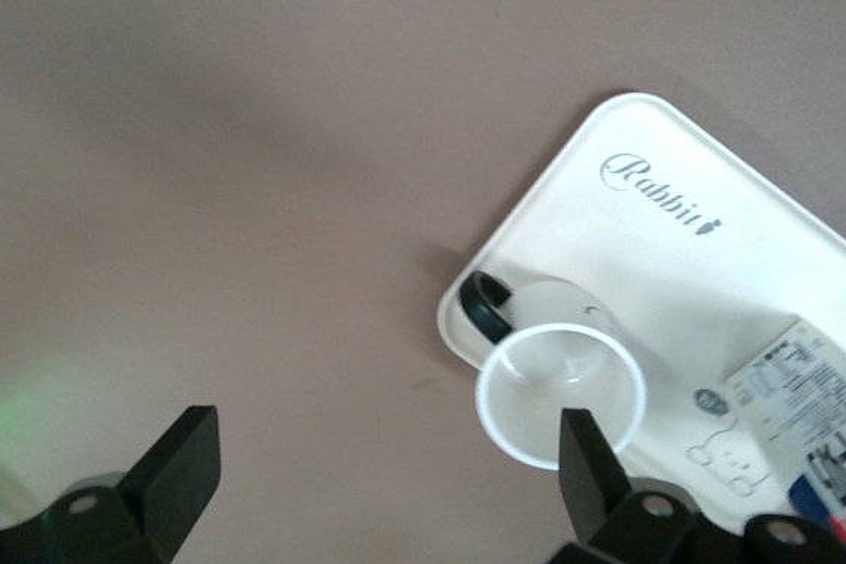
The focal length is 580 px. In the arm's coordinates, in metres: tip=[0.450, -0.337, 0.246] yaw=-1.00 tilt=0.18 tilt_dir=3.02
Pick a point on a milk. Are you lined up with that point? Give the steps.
Milk: pixel (825, 431)
Where the gripper would land: (451, 230)
Gap right in the image ≈ 0.212 m
Gap up in the image ≈ -0.088 m
Image right, in the arm's axes = (cos(yaw), sin(yaw)) = (cos(-1.00), sin(-1.00)) = (0.540, -0.841)
Image up, in the arm's axes = (-sin(yaw), cos(yaw)) = (0.841, 0.540)
Move = gap right * image right + gap up * image up = 0.212 * (0.540, -0.841) + (-0.088) * (0.841, 0.540) = (0.040, -0.226) m
Target = tip + move = (0.450, -0.337) + (0.040, -0.226) = (0.490, -0.563) m
Distance to move = sqrt(0.040^2 + (-0.226)^2) = 0.230 m
Lined up (within 0.02 m)? 0.230 >= 0.02, so no
